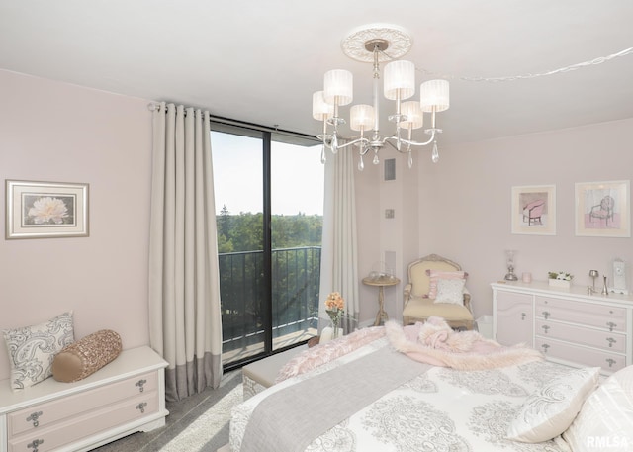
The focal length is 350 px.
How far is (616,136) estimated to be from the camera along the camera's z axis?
3.60 metres

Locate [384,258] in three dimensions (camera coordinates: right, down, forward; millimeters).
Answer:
(965, 465, 5051)

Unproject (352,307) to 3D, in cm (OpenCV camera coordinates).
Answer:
(47, 106, 463)

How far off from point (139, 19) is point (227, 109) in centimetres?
148

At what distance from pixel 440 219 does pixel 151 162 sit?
3.72m

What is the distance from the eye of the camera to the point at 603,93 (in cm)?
283

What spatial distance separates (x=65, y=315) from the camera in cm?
261

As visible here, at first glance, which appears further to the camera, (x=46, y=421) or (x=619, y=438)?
(x=46, y=421)

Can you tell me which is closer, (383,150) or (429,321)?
(429,321)

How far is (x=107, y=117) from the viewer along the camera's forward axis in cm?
283

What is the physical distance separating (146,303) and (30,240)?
97cm

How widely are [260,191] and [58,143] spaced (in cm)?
184

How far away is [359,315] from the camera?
4863mm

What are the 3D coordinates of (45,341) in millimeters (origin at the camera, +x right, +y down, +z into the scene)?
(-1848, 788, 2412)

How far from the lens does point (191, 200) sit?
3.19 m

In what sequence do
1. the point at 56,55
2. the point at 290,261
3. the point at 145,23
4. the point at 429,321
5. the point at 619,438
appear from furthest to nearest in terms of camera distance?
the point at 290,261, the point at 429,321, the point at 56,55, the point at 145,23, the point at 619,438

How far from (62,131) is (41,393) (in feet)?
5.95

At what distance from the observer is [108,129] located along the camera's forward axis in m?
2.84

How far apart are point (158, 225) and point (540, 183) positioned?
4.13m

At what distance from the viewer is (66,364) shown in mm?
2332

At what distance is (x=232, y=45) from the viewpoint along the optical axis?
2055mm

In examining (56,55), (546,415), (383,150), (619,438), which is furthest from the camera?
(383,150)

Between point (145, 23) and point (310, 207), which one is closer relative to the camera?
point (145, 23)
